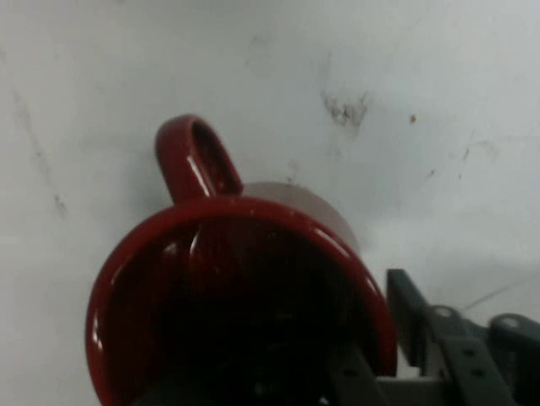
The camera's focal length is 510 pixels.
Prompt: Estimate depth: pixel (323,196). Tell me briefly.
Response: 239 mm or so.

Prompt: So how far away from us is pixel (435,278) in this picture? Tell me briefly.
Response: 239 mm.

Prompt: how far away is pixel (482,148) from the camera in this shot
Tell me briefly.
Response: Depth: 227 mm.

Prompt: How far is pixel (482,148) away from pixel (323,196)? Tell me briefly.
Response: Roughly 72 mm in a straight line.

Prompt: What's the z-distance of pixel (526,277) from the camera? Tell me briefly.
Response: Approximately 234 mm.

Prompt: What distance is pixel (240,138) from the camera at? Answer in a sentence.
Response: The depth is 240 mm.

